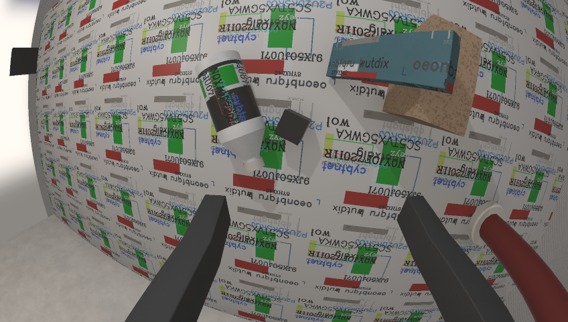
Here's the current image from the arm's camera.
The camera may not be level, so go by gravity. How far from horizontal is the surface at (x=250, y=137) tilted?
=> Approximately 50°.
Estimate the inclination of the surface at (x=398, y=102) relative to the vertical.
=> Approximately 0°.
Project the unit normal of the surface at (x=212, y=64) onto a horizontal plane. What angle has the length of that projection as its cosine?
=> Approximately 78°.
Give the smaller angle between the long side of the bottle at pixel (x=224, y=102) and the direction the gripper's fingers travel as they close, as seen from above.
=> Approximately 69°.
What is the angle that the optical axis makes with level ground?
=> Approximately 71°.
